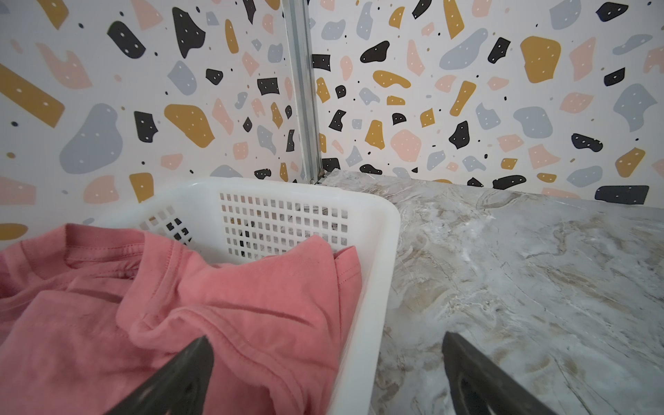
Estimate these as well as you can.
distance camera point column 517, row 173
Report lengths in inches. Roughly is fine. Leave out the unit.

16

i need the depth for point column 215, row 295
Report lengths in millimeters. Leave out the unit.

157

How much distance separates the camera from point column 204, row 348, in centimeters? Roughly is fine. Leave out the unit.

9

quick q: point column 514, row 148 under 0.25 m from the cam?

no

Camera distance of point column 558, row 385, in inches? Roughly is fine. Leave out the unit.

7

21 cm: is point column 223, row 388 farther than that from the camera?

no

